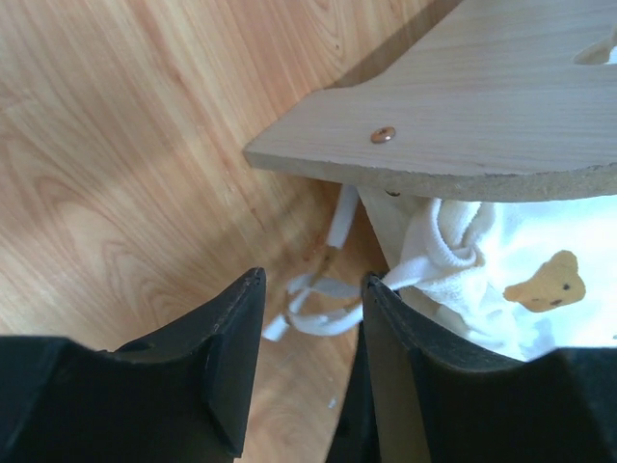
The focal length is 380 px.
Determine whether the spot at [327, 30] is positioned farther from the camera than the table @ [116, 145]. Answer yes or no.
yes
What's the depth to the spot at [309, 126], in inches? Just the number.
8.7
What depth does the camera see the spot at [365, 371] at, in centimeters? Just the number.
19.0
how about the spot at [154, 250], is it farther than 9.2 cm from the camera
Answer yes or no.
yes
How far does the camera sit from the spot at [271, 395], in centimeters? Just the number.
30.3
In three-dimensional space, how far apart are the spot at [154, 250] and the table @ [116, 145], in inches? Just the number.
2.4
